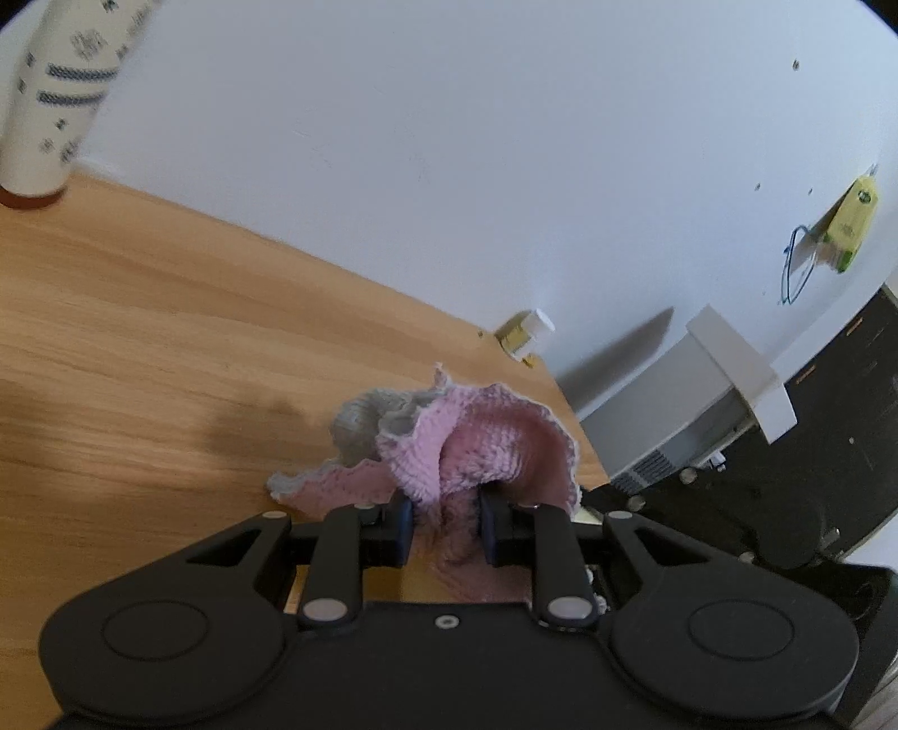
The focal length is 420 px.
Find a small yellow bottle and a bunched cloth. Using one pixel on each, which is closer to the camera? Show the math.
Small yellow bottle: pixel (526, 331), depth ≈ 56.1 cm
Bunched cloth: pixel (449, 443), depth ≈ 12.7 cm
Depths: 12.7 < 56.1
Closer: bunched cloth
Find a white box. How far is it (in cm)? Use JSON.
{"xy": [702, 393], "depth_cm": 57.3}
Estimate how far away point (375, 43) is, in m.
0.236
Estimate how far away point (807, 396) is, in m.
1.379
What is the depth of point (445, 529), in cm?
12.4
